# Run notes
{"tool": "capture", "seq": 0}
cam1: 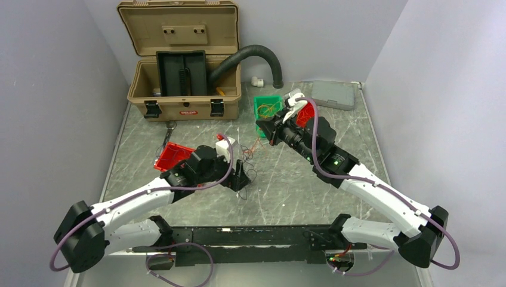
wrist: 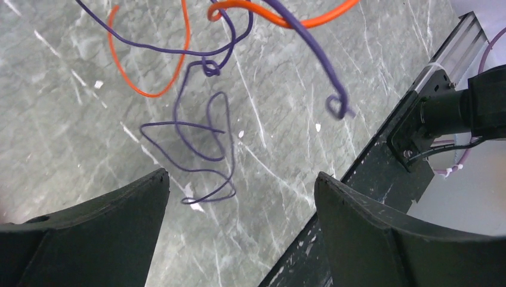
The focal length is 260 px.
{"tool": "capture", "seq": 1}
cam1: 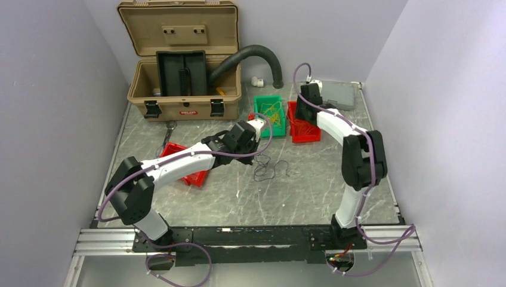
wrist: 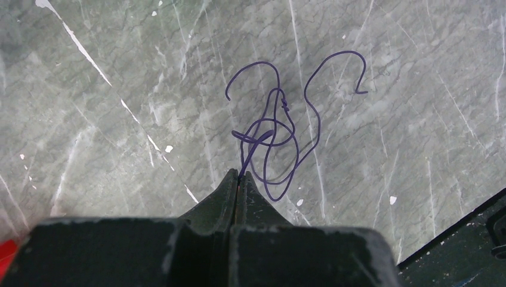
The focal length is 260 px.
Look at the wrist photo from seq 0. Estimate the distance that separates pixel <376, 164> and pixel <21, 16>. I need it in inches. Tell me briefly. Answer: Close to 16.5 in.
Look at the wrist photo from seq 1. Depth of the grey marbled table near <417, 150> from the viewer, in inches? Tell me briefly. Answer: About 11.0 in from the camera.
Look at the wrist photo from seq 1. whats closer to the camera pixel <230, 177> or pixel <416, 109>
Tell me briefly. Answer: Going with pixel <230, 177>.
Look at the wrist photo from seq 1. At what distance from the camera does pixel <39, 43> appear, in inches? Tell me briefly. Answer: Approximately 8.6 in.
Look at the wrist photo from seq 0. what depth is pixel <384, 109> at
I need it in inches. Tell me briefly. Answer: Maybe 15.2 in.
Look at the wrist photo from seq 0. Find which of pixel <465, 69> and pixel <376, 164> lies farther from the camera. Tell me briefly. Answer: I think pixel <465, 69>.
